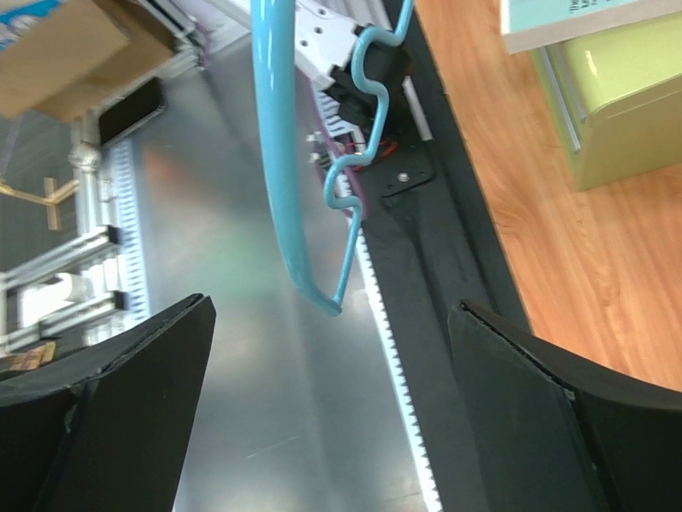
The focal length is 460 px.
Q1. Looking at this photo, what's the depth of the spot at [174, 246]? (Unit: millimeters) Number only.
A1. 692

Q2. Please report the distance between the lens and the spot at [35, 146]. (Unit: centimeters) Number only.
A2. 224.9

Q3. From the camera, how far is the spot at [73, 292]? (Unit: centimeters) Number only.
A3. 74.1

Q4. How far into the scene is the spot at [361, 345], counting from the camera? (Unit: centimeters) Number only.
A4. 54.6

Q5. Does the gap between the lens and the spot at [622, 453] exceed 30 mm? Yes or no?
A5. Yes

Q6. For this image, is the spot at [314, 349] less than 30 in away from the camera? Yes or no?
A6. Yes

